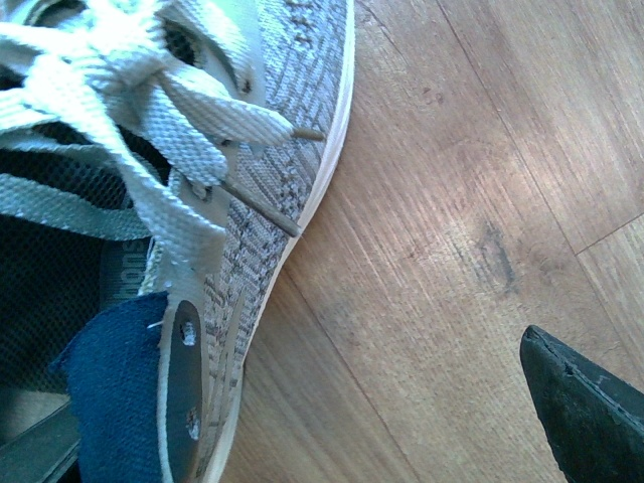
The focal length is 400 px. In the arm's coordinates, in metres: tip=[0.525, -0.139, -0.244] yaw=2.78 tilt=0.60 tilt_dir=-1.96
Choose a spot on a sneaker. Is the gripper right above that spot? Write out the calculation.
Sneaker: pixel (173, 130)
Spot straight below the gripper: (337, 313)
Error right in the picture ≈ -0.036 m
Error up in the picture ≈ 0.040 m
Picture right, in the arm's axes = (cos(yaw), sin(yaw)) = (cos(2.78), sin(2.78)) = (-0.935, 0.354)
Picture up, in the arm's axes = (-sin(yaw), cos(yaw)) = (-0.354, -0.935)
Move = error right × picture right + error up × picture up = -0.036 × (-0.935, 0.354) + 0.040 × (-0.354, -0.935) = (0.020, -0.050) m
Goal = tip + move = (0.525, -0.139) + (0.020, -0.050) = (0.545, -0.189) m
Length of the move = √(0.020² + (-0.050)²) = 0.054 m
Lined up (within 0.02 m)? 0.054 ≥ 0.02, so no
